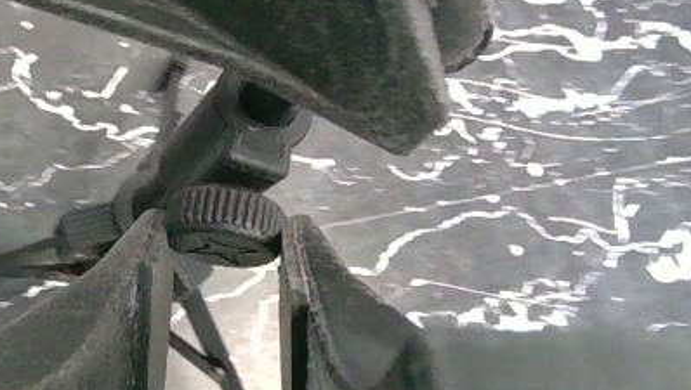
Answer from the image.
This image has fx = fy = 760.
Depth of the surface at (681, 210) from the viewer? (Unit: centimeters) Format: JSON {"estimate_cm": 44.6}
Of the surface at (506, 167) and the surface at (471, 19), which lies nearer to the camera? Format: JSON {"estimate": "surface at (471, 19)"}
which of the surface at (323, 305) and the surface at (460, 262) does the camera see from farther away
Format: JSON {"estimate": "surface at (460, 262)"}
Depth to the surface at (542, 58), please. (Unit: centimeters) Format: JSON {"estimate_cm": 43.1}
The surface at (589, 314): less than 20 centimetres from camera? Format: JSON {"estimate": false}
